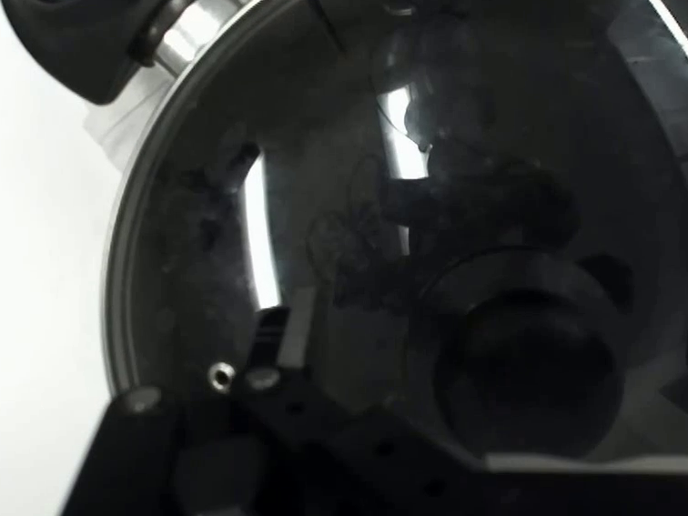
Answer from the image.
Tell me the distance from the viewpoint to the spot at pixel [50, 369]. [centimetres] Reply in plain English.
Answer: From the lens, the spot at pixel [50, 369] is about 33.4 centimetres away.
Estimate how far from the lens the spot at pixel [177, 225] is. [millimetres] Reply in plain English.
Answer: Along the camera's viewing axis, the spot at pixel [177, 225] is 210 millimetres out.
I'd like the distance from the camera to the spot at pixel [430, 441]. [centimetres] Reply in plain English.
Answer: From the lens, the spot at pixel [430, 441] is about 9.6 centimetres away.
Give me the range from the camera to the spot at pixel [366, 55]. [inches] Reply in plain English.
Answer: Measured from the camera, the spot at pixel [366, 55] is 8.0 inches away.
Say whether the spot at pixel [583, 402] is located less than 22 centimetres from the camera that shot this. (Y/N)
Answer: Y
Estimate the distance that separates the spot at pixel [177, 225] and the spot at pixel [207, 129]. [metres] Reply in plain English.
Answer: A straight line from the spot at pixel [177, 225] to the spot at pixel [207, 129] would be 0.031 metres long.
